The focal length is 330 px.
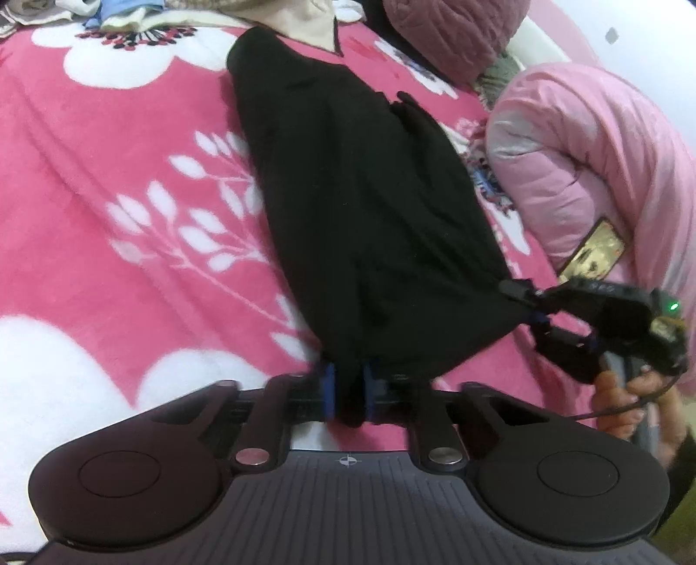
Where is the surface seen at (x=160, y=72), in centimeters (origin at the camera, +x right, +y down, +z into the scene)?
(-14.0, -15.7, 17.1)

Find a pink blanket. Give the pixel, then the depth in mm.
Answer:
(109, 181), 122 mm

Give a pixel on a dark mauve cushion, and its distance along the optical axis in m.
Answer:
(457, 29), 0.574 m

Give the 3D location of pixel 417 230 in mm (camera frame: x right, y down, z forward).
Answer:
(45, -37, 213)

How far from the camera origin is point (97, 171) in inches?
4.69

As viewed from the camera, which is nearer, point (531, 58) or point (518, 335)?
point (518, 335)

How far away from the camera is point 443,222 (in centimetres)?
24.0

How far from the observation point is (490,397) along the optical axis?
8.4 centimetres

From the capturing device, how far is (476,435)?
7.5 centimetres

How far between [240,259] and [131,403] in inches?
3.28

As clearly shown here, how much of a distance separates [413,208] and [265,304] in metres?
0.128

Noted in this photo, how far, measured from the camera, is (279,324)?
0.147m

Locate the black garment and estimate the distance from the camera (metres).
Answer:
[361, 209], 0.193 metres

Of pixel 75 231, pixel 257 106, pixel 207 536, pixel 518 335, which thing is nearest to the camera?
pixel 207 536

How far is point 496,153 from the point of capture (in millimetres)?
420

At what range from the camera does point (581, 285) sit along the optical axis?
8.49 inches

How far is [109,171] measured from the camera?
123 mm

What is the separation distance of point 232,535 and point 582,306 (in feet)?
0.930

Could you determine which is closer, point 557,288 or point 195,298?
point 195,298

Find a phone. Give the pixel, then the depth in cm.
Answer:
[595,256], 39.6 cm

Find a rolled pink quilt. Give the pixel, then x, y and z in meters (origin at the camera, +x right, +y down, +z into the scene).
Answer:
[588, 156], at (0.341, -0.185, 0.349)

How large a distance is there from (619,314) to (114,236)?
34.5cm
